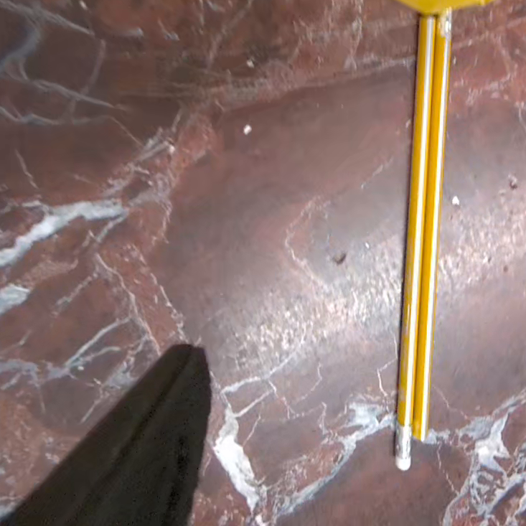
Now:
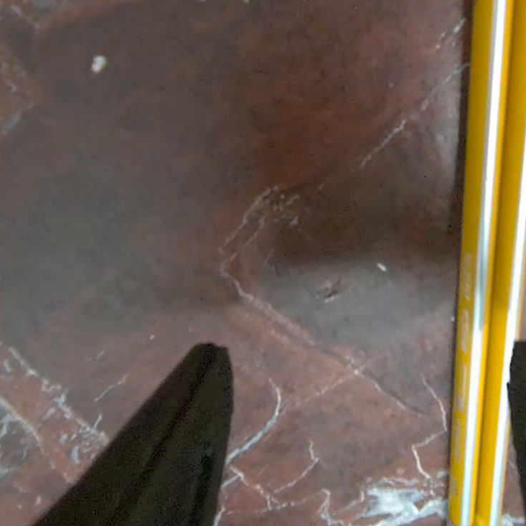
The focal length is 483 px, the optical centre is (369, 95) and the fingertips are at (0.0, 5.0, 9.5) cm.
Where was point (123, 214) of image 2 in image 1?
[242, 206]
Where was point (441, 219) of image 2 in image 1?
[397, 221]
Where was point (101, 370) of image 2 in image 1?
[208, 305]
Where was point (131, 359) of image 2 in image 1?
[227, 297]
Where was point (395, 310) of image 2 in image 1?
[372, 273]
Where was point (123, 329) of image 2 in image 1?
[226, 277]
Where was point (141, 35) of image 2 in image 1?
[269, 118]
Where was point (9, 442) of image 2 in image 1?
[141, 356]
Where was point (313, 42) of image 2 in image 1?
[344, 127]
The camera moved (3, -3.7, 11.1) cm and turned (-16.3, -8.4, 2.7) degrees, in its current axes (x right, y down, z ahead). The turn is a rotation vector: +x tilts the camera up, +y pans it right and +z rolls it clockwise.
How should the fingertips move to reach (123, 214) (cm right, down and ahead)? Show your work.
Match in image 1: (242, 206)
Lens distortion: small
Corrected for the turn = (242, 206) rotated by (16.3, 8.4, -2.7) degrees = (320, 69)
Parallax in x = 320 - 123 = 197 px
Pixels from centre = 320 - 369 = -49 px
Depth = (focal length × move right - pixels from centre × move ahead) / parallax = (483 × 3 - (-49) × 11.1) / 197 = (1449 - (-543.9)) / 197 = 1992.9 / 197 = 10.1 cm
Right of the camera ≈ -5.1 cm
Down from the camera ≈ 2.3 cm
Offset = (right, down, depth) - fingertips = (-5.1, 2.3, 10.1) - (0.0, 5.0, 9.5) = (-5.1, -2.7, 0.6) cm
Would closing now pinch that exact spot? no
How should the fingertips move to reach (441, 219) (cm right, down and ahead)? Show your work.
Match in image 1: (397, 221)
Lens distortion: small
Corrected for the turn = (397, 221) rotated by (16.3, 8.4, -2.7) degrees = (470, 79)
Parallax in y = 79 - 219 = -140 px
Pixels from centre = 79 - 95 = -16 px
Depth = (focal length × move down - pixels from centre × move ahead) / parallax = (483 × (-3.7) - (-16) × 11.1) / (-140) = (-1787.1 - (-177.6)) / (-140) = -1609.5 / (-140) = 11.5 cm
Right of the camera ≈ 1.7 cm
Down from the camera ≈ 2.8 cm
Offset = (right, down, depth) - fingertips = (1.7, 2.8, 11.5) - (0.0, 5.0, 9.5) = (1.7, -2.2, 2.0) cm
Would closing now pinch that exact spot? no
